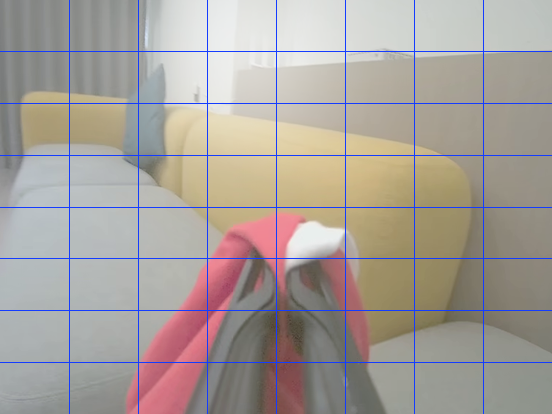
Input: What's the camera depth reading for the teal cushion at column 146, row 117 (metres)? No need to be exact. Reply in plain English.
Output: The camera is 1.7 meters from the teal cushion at column 146, row 117.
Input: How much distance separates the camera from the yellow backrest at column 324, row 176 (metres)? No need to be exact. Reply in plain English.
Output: Close to 0.8 meters.
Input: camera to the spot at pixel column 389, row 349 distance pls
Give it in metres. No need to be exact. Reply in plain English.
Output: I'd estimate 0.6 meters.
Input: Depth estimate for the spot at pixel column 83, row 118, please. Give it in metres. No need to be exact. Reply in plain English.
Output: 2.4 meters from the camera.
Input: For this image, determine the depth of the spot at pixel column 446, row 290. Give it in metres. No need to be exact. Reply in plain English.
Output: Maybe 0.8 meters.
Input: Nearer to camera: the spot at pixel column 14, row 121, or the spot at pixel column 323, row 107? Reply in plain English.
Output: The spot at pixel column 323, row 107.
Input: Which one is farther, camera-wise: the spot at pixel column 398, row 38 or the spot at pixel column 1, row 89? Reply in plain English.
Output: Looks like the spot at pixel column 1, row 89.
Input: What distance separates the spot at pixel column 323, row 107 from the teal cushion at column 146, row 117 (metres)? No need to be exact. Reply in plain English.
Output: Roughly 0.9 meters.
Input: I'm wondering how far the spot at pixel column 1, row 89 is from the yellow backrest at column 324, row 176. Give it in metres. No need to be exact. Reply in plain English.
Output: Roughly 3.2 meters.
